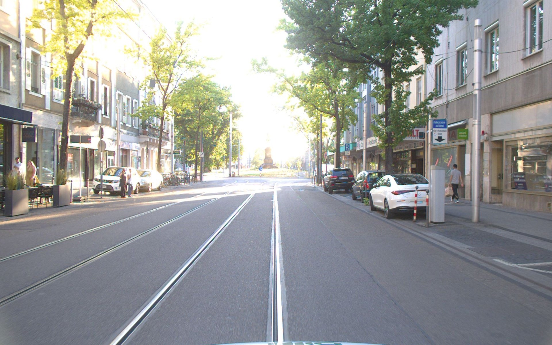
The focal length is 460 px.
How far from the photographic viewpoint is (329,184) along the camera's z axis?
33.8 metres

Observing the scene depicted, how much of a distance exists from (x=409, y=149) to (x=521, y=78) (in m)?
14.8

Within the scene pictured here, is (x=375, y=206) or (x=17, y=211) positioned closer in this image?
(x=17, y=211)

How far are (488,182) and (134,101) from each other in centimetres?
3411

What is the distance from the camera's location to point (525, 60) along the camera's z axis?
1747 centimetres

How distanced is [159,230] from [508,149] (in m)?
14.7

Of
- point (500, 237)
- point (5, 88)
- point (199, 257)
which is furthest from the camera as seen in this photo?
point (5, 88)

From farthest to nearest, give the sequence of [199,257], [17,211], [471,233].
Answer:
[17,211], [471,233], [199,257]

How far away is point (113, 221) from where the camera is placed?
43.8 ft

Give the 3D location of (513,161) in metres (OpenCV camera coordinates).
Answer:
(11.70, -0.40, 23.34)

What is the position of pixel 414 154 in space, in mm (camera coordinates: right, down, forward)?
(9208, -980, 31854)

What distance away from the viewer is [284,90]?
3778cm

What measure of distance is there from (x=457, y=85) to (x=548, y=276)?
18501mm

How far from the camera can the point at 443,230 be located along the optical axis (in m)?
13.0

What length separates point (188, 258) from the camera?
807cm

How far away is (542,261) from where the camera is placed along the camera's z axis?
27.5 ft

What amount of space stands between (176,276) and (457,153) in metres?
20.3

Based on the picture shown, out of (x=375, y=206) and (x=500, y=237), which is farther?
(x=375, y=206)

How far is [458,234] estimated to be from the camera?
39.2 ft

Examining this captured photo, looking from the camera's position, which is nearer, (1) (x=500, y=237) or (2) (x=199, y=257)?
(2) (x=199, y=257)

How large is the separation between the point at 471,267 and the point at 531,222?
696 cm

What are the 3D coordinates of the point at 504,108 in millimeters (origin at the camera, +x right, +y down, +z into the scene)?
(9214, -2403, 19059)

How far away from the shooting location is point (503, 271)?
25.1ft
